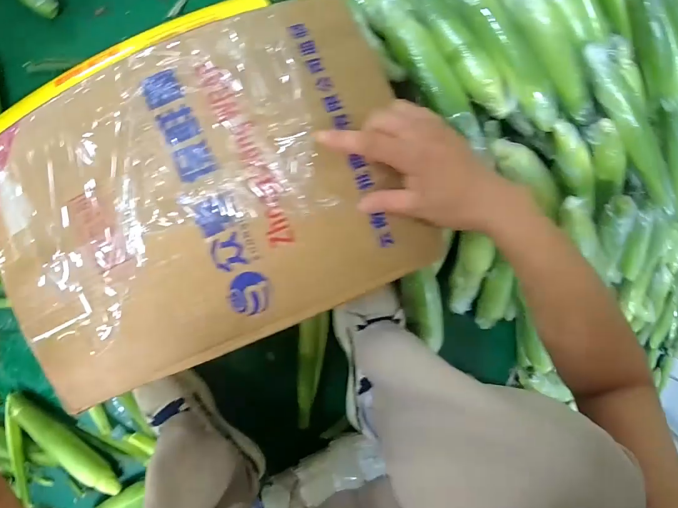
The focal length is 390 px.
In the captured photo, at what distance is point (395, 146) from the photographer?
1.011 feet

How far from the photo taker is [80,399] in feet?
0.975

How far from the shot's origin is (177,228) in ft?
1.041

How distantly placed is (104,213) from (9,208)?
103 millimetres

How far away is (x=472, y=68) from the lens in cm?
42.2

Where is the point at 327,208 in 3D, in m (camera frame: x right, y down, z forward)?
(-0.010, -0.042, 0.356)

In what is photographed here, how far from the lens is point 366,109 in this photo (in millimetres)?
352

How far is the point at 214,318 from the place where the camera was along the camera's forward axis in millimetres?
335

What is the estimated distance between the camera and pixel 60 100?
274 mm

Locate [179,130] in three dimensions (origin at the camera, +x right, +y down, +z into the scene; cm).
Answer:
(-13.4, -11.3, 30.7)

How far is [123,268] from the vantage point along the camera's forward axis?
302 mm

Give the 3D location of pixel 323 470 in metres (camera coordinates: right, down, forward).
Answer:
(-0.009, 0.338, 0.539)

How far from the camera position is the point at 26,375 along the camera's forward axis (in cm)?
45.3
